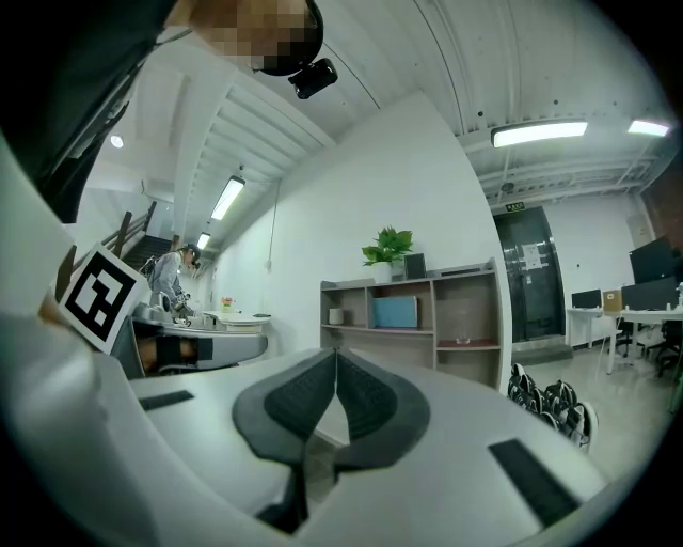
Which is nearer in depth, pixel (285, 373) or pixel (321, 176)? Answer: Pixel (285, 373)
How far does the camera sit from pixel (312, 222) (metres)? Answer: 1.37 m
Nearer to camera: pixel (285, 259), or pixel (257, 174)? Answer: Pixel (285, 259)
